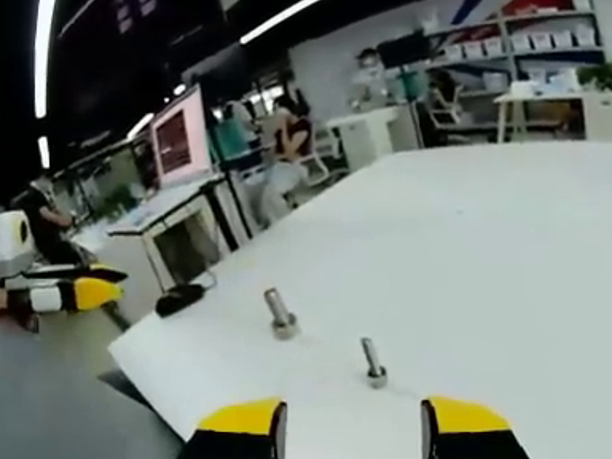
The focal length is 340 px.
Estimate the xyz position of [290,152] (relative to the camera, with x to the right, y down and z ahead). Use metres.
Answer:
(-0.128, -0.628, 2.696)

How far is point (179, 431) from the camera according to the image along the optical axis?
32.0cm

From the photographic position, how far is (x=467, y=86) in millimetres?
4756

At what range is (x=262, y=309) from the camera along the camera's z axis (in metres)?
0.519

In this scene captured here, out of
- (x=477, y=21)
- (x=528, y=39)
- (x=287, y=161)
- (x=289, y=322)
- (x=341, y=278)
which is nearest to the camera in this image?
(x=289, y=322)

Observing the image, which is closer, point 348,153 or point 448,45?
point 348,153

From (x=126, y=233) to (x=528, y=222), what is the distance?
2.798 feet

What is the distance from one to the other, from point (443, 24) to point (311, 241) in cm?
565.5

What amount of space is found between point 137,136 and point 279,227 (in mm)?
4565

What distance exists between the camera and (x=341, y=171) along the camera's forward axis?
4.018 meters

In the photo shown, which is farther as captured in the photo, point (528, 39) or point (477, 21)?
point (477, 21)

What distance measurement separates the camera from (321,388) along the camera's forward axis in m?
0.328

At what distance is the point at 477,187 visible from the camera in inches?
27.70

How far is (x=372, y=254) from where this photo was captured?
1.872 ft

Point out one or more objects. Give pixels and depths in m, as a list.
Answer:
- thin bolt (372,362): 0.302 m
- stud (281,313): 0.427 m

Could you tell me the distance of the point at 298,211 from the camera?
3.151ft

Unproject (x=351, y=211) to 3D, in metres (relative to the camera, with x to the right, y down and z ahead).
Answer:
(0.109, -0.045, 0.809)

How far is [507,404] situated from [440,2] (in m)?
6.124
